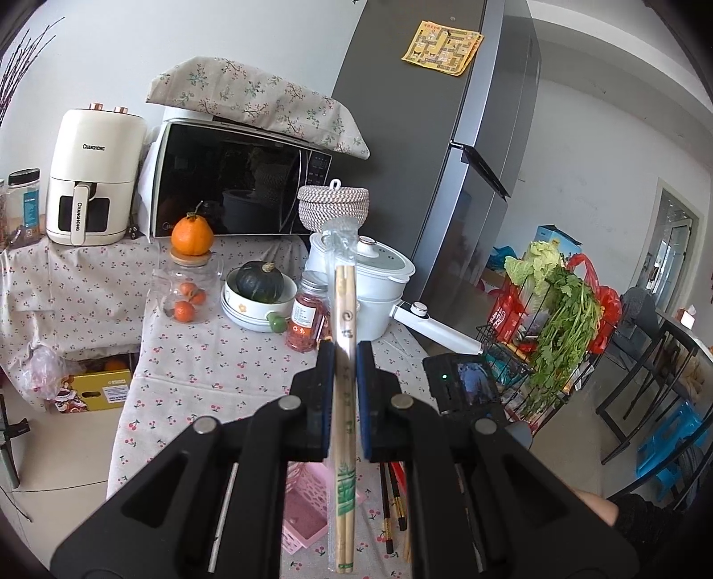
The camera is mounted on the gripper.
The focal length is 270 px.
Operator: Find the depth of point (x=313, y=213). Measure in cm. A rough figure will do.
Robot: It's 59 cm away.
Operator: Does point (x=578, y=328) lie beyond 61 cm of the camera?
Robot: no
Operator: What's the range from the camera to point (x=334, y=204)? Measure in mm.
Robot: Somewhere near 563 mm.
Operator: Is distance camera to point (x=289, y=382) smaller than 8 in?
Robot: no
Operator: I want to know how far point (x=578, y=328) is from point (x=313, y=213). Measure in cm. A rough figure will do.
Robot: The distance is about 59 cm.
